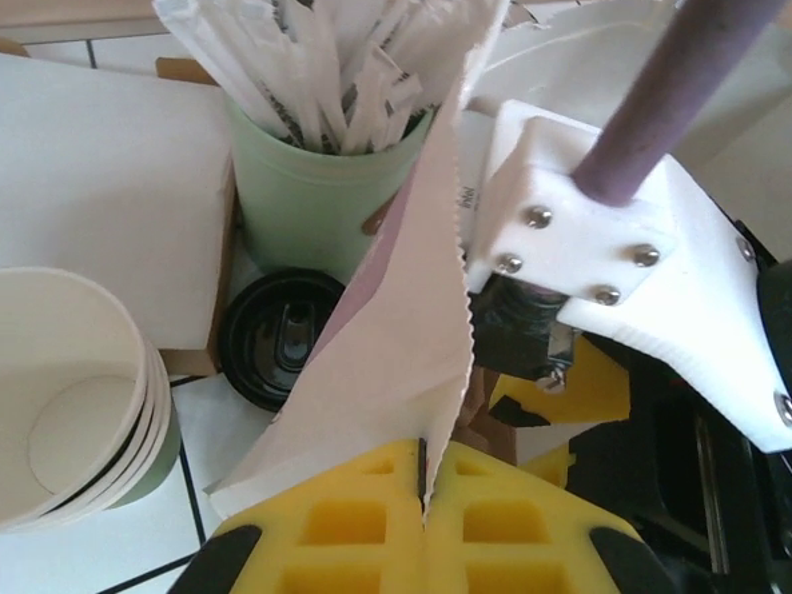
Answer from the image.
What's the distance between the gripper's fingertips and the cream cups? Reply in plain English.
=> The separation between the fingertips and the cream cups measures 9.8 inches.
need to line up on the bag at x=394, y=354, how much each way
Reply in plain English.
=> The planar move that aligns the end effector with the bag is 0.2 inches left and 0.6 inches up.
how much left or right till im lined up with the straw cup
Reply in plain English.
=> The left/right gap between the gripper fingers and the straw cup measures 2.2 inches left.
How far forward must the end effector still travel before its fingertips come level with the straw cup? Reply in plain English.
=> The approach-axis offset between the TCP and the straw cup is 7.9 inches.
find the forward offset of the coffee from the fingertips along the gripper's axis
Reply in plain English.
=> Counting only the direction the gripper points, the coffee is ahead of the jaw tips by 8.4 inches.
